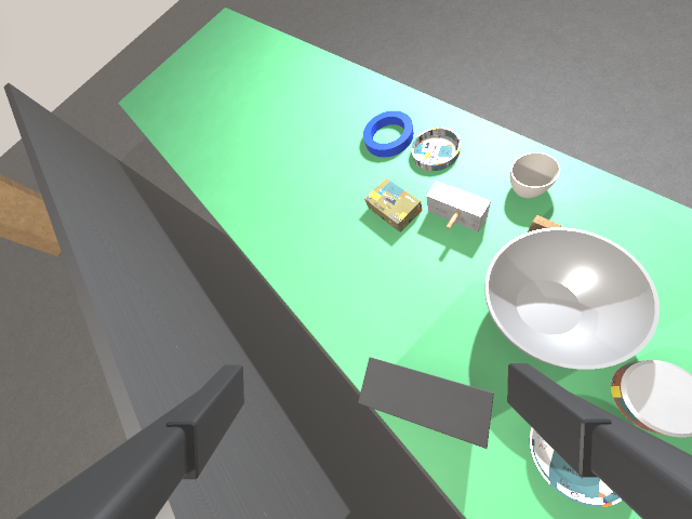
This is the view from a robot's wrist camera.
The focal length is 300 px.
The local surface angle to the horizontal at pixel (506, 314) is 45 degrees.
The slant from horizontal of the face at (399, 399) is 0 degrees.
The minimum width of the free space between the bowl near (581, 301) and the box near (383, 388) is 7.2 cm.
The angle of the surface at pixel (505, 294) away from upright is 47 degrees.
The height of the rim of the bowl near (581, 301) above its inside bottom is 7.7 cm.
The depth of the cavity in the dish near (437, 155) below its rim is 1.7 cm.
